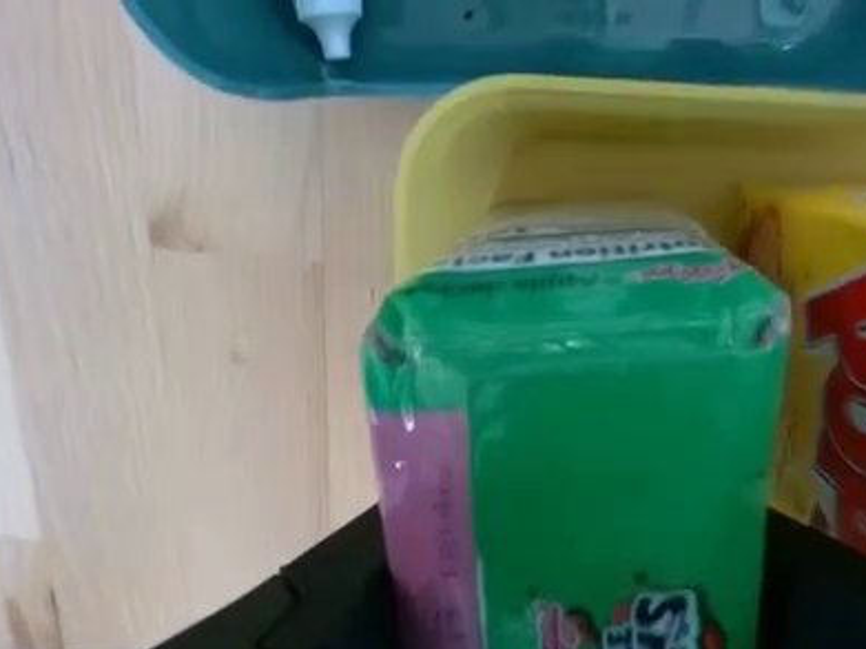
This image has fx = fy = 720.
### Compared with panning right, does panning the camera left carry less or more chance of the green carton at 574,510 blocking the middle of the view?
less

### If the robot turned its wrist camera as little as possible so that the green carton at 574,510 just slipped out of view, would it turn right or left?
left

